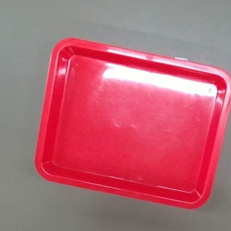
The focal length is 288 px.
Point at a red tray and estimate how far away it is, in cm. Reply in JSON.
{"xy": [44, 168], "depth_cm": 52.8}
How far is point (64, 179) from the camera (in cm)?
53.2
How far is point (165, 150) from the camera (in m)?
0.550
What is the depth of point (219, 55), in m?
0.530
